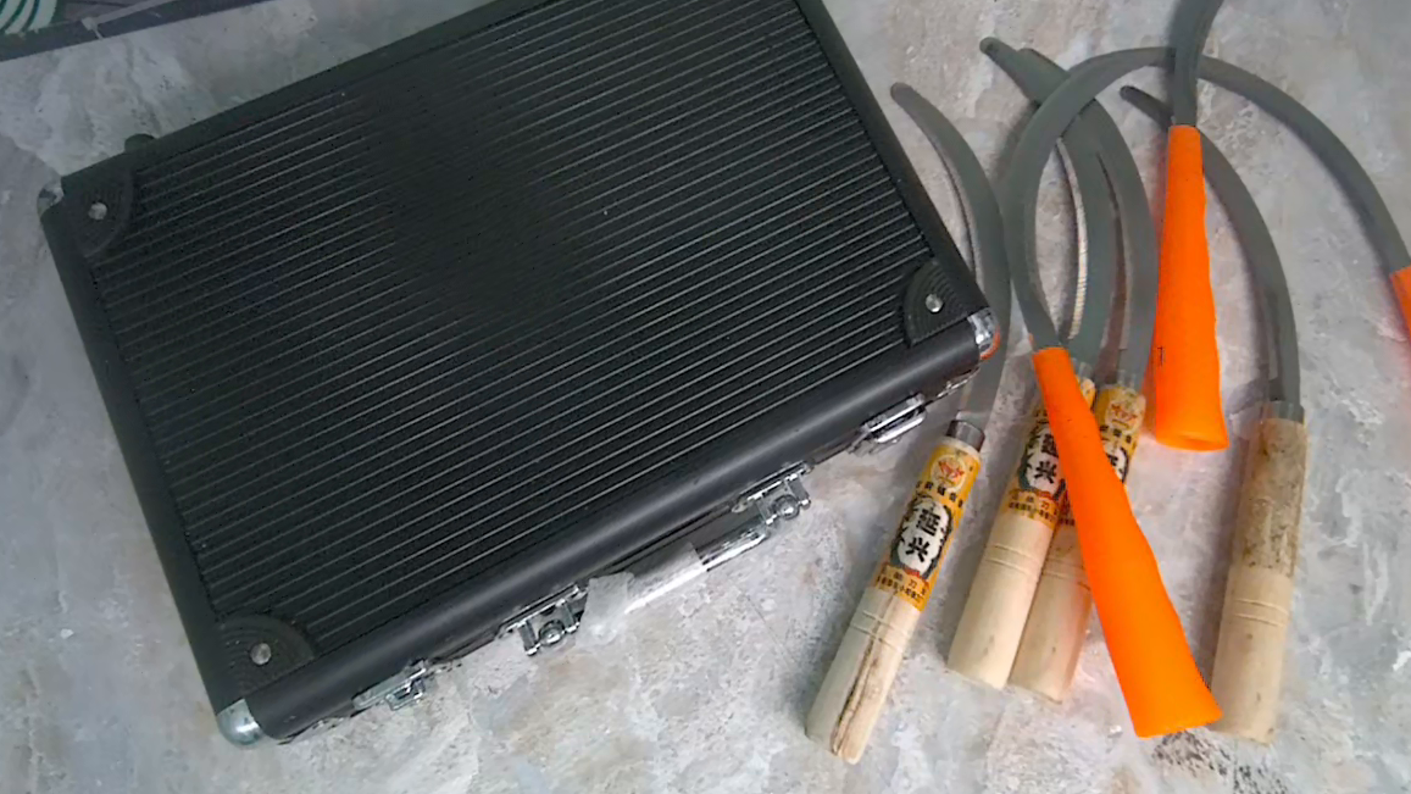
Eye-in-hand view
Query: Sanity check: how long is the black ribbed latched case really?
Result: 11.5 in
Query: Let's figure out how wide the black ribbed latched case is.
Result: 8.1 in
Query: What's the camera depth reading for the black ribbed latched case?
Result: 11.6 in
